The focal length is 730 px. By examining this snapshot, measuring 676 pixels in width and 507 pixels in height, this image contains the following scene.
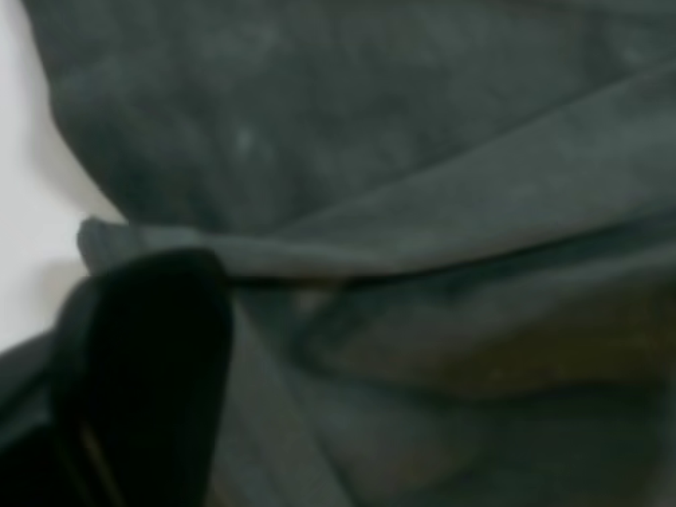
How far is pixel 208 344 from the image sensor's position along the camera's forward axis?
0.101 m

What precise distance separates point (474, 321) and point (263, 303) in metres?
0.036

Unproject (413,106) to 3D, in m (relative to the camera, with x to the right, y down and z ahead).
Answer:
(0.014, -0.026, 0.134)

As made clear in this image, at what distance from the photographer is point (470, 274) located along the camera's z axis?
0.117m

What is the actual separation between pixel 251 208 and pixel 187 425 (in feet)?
0.183

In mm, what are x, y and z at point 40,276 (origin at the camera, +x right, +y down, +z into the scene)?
(-66, 6, 183)

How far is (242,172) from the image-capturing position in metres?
0.147

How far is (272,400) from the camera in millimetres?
127

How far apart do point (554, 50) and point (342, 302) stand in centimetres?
5.6

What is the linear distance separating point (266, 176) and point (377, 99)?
0.082 ft

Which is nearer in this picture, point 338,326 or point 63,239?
point 338,326

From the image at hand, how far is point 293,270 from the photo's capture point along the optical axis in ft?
0.406

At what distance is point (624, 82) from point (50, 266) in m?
0.132

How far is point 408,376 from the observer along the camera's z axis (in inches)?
4.75

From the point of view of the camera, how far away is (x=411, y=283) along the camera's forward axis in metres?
0.119

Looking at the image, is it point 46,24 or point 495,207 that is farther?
point 46,24

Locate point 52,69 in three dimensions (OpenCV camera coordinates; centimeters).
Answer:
(-5.7, -3.7, 17.0)

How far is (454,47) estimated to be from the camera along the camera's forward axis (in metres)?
0.136

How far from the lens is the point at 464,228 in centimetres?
11.5

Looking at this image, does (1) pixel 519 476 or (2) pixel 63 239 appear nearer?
(1) pixel 519 476

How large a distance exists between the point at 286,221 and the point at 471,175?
0.034m
